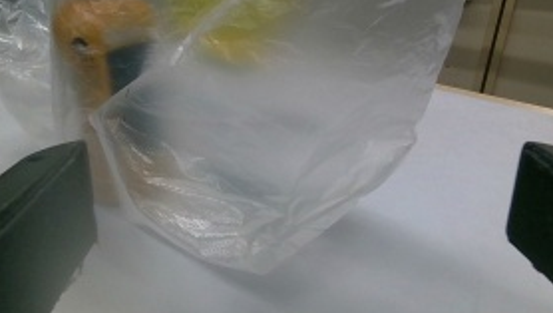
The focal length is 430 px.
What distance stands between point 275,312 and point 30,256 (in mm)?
178

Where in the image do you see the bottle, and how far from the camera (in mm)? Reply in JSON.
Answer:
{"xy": [100, 38], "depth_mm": 235}

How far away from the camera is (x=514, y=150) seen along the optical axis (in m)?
0.380

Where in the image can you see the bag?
(257,88)

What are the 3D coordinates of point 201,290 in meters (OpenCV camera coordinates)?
(-0.041, 0.073, 0.241)

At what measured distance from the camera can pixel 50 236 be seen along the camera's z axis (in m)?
0.076

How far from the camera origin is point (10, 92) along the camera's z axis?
299mm

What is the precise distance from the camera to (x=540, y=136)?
40.2cm

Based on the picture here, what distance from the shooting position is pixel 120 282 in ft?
0.802

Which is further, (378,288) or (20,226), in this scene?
(378,288)

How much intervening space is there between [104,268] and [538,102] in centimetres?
155.2

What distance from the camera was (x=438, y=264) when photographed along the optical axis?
0.265 metres

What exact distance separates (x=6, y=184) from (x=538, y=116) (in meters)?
0.480

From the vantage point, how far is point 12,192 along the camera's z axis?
0.070m

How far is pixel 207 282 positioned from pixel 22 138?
0.822ft

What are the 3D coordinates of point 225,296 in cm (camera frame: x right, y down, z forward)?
(-2.8, 7.5, 23.8)

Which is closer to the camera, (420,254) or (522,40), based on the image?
(420,254)

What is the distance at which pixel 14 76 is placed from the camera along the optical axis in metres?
0.295

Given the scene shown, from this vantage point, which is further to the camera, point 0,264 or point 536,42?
point 536,42
